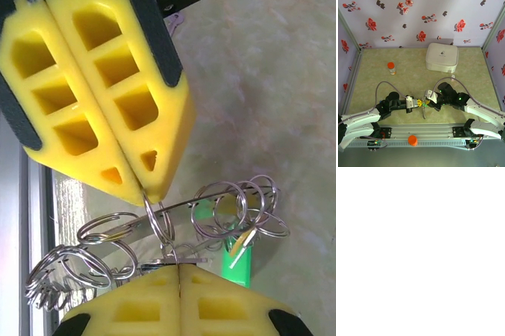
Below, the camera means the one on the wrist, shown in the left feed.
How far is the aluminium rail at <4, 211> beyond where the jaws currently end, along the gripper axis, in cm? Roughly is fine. 15 cm
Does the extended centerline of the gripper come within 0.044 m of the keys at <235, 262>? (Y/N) N
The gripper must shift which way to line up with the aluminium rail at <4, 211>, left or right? Left
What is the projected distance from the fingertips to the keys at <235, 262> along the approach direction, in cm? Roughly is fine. 10 cm
